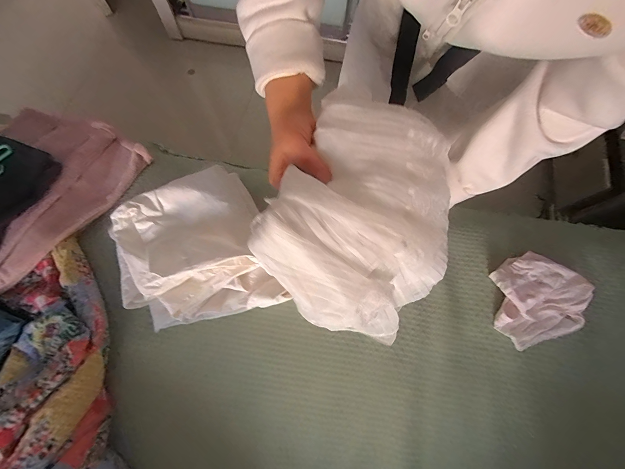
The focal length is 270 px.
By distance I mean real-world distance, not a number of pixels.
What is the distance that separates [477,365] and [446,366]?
0.061 m

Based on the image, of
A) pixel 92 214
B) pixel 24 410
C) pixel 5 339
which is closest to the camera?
pixel 24 410

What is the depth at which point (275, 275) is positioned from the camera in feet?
0.768

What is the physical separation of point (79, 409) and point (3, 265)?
302 mm

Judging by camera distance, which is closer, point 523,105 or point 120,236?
point 523,105

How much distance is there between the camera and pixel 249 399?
1.672 feet

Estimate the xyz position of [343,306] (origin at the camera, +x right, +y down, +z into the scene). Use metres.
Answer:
(0.028, 0.065, 0.247)

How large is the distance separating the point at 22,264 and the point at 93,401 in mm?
289

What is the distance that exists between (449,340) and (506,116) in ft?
1.381

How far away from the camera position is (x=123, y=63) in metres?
1.521

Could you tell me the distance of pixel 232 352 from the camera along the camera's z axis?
532 millimetres

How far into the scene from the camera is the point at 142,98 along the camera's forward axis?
5.693ft

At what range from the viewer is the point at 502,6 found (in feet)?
0.644

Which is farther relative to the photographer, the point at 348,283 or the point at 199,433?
the point at 199,433

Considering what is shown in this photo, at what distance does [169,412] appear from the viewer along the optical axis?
507mm

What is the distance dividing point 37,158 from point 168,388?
20.90 inches

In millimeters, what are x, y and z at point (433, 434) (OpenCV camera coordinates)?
(225, 370, 507)

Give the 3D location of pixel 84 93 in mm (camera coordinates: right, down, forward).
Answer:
(-1205, -745, 1449)

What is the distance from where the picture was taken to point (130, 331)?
53.9 centimetres

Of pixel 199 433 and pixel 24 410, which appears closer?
pixel 24 410

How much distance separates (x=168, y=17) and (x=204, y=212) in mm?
1179

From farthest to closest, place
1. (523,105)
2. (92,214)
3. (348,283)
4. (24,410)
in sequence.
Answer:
(92,214)
(24,410)
(523,105)
(348,283)

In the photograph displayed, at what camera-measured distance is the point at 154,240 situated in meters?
0.504
